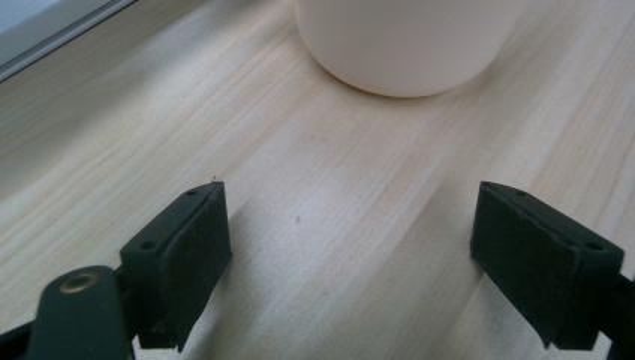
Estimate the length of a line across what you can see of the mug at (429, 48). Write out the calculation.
True span ≈ 7.5 cm
Opposite edges: (307, 48), (499, 48)
Apparent span = 499 − 307 = 192 px
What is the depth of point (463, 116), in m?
0.131
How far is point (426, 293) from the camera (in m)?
0.101
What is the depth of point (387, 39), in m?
0.107
